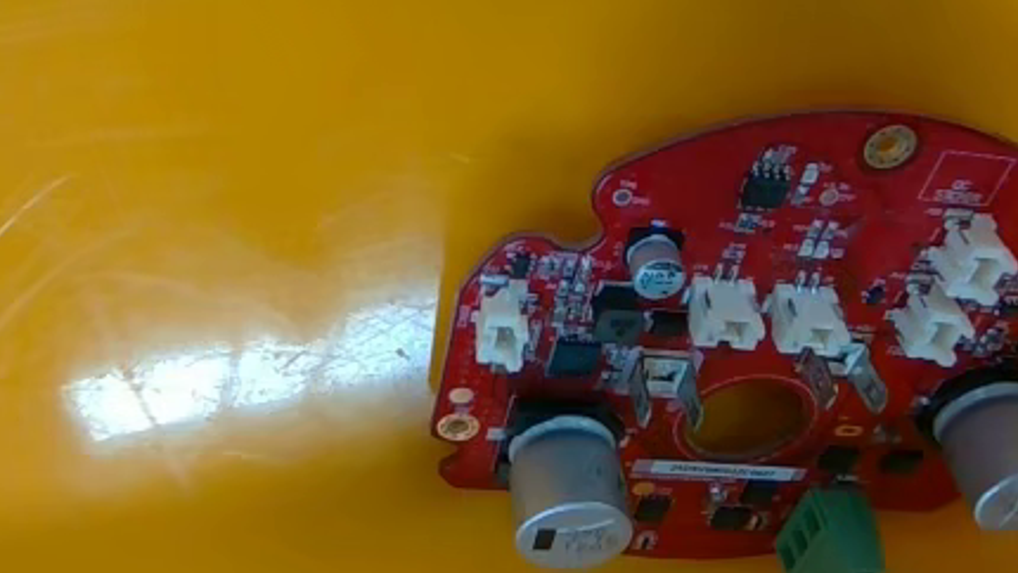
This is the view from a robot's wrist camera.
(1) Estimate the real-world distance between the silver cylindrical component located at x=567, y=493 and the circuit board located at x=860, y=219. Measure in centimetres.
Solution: It comes to 5.1 cm.
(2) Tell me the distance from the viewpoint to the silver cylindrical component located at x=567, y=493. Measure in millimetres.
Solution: The camera is 121 mm from the silver cylindrical component located at x=567, y=493.
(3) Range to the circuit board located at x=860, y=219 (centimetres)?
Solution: I'd estimate 11.3 cm.
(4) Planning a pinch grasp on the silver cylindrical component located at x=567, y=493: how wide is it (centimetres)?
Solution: 1.5 cm
